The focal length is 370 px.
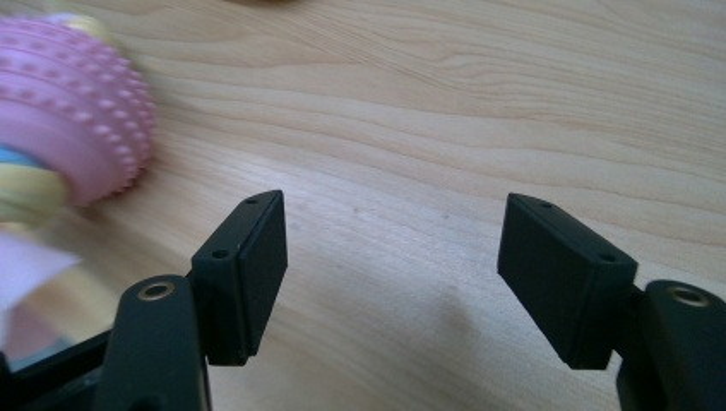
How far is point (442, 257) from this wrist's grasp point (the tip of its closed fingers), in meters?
0.03

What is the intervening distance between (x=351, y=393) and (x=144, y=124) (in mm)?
109

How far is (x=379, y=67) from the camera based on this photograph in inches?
6.75

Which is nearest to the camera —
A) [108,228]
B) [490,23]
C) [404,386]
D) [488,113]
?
[404,386]

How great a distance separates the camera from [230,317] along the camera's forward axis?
0.07m

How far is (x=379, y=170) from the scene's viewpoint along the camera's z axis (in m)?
0.14

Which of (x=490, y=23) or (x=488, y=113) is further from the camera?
(x=490, y=23)

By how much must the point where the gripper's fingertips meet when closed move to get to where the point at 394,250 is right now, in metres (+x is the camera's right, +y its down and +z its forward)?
(0.002, 0.009, 0.017)

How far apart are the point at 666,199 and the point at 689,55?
0.09 meters

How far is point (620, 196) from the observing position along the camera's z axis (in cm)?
14.1

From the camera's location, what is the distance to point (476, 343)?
11.5 centimetres

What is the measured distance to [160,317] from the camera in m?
0.06

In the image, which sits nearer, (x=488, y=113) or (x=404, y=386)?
(x=404, y=386)

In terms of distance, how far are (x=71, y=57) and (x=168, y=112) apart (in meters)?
0.05

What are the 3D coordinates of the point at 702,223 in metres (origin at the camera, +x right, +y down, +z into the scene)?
(0.125, 0.007, 0.136)

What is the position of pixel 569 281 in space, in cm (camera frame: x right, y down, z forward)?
(4.0, 1.5, 7.1)

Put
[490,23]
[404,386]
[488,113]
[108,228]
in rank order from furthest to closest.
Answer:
[490,23], [488,113], [108,228], [404,386]

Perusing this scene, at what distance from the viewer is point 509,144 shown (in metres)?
0.15

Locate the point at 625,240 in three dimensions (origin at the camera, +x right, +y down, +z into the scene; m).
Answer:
(0.094, 0.013, 0.132)

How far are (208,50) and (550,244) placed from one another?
0.17m

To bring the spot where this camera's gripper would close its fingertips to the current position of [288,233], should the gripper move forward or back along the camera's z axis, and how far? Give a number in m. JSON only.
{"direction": "forward", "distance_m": 0.020}

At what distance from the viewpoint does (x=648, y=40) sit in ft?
0.60

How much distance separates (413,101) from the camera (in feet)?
0.53

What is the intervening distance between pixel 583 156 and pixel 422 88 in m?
0.07

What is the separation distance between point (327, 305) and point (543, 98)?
12.9 cm

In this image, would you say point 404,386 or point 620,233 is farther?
point 620,233

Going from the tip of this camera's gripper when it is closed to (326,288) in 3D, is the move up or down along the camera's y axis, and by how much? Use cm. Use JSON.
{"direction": "down", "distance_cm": 2.1}
